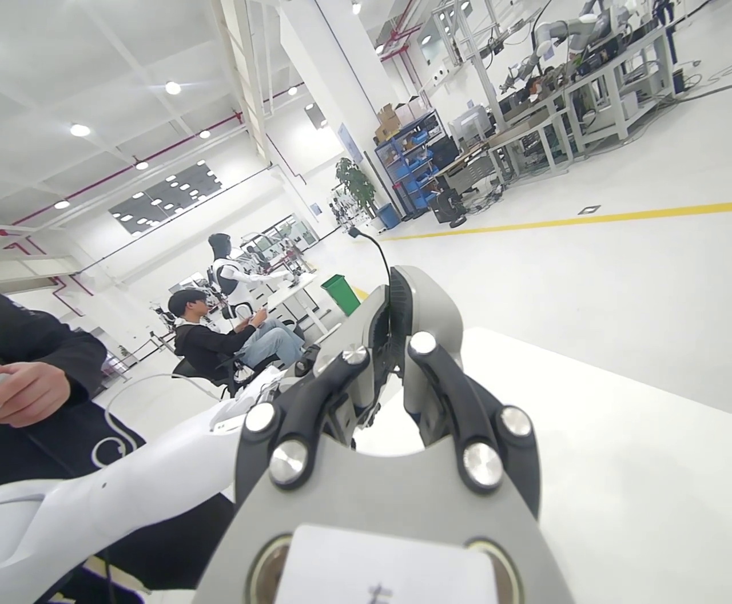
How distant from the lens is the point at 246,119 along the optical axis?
17.888 ft

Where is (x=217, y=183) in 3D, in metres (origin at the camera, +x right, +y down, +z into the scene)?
(-3.772, -2.197, 5.628)

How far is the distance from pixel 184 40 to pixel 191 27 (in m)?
0.226

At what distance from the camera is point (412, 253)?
143.66 inches

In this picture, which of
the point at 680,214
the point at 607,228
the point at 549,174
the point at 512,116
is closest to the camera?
the point at 680,214

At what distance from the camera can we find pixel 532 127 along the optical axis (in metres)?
3.159

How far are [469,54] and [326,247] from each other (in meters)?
4.375

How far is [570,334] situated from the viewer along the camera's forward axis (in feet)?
4.187

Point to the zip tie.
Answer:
(382,255)

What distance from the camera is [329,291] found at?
106.23 inches

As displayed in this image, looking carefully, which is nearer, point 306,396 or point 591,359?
point 306,396

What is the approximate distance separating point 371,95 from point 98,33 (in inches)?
134.62

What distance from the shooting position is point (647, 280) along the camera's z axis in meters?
1.287

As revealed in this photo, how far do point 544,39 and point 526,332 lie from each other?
3027 millimetres

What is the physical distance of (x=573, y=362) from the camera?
1.423ft

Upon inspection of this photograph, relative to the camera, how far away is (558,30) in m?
2.491

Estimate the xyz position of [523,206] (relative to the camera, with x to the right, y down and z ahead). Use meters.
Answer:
(1.549, -0.867, 2.901)

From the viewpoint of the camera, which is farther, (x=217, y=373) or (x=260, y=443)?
(x=217, y=373)
